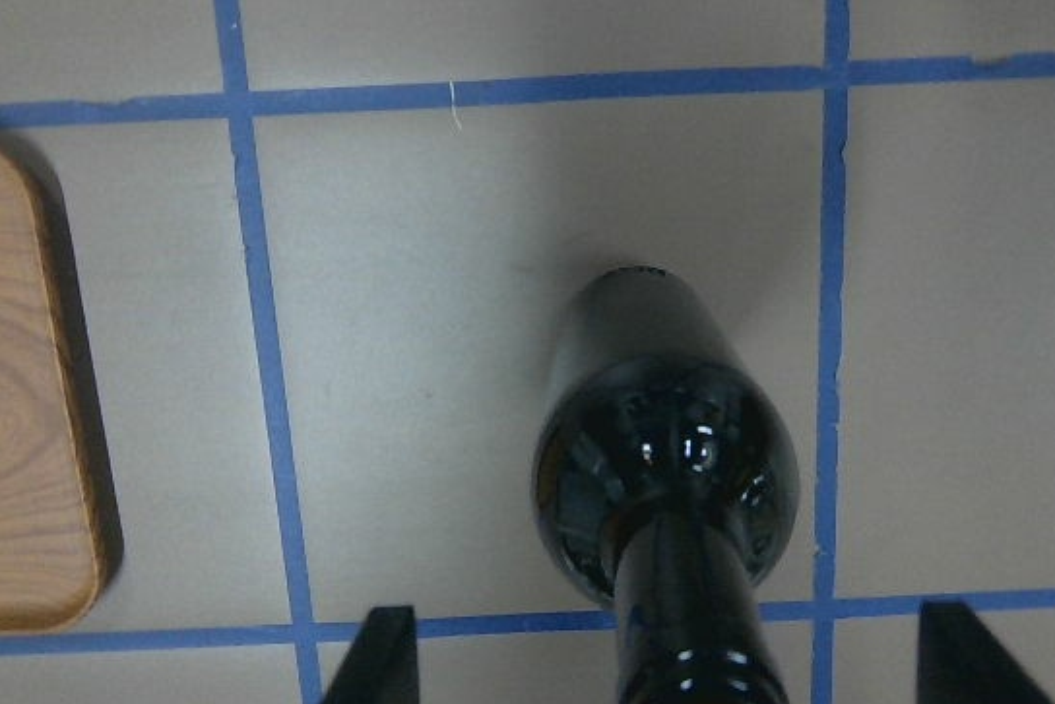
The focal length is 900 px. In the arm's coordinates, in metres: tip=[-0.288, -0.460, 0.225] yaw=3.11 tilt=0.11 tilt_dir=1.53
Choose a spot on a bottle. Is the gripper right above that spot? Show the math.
Bottle: at (668, 481)
Spot straight below the gripper: (662, 631)
Error right in the image ≈ 0.006 m
Error up in the image ≈ 0.006 m
Image right, in the arm's axes = (cos(yaw), sin(yaw)) = (cos(3.11), sin(3.11)) = (-1.000, 0.032)
Image up, in the arm's axes = (-sin(yaw), cos(yaw)) = (-0.032, -1.000)
Move = error right × image right + error up × image up = 0.006 × (-1.000, 0.032) + 0.006 × (-0.032, -1.000) = (-0.006, -0.006) m
Target = tip + move = (-0.288, -0.460) + (-0.006, -0.006) = (-0.294, -0.466) m
Distance to move = √((-0.006)² + (-0.006)²) = 0.008 m
Lined up (within 0.02 m)? 0.008 < 0.02, so yes
